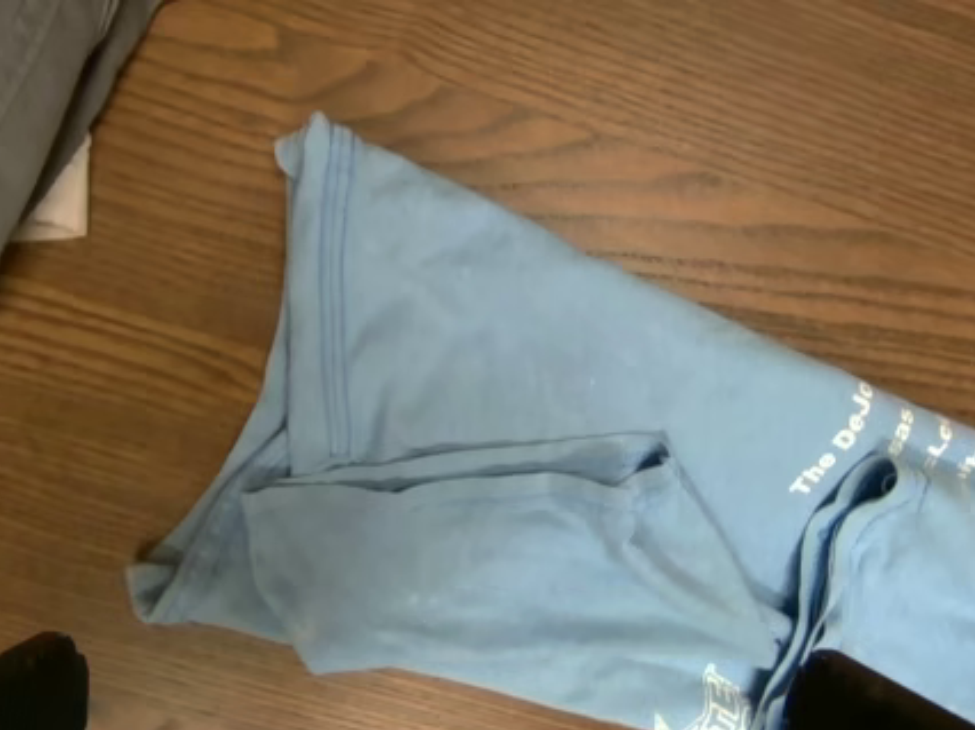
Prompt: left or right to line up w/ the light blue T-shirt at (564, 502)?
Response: Right

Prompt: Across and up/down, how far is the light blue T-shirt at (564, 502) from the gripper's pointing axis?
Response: 0.050m right, 0.094m down

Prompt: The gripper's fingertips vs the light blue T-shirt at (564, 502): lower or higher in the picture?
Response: Lower

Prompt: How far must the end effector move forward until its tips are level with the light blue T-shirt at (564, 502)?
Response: Approximately 0.186m

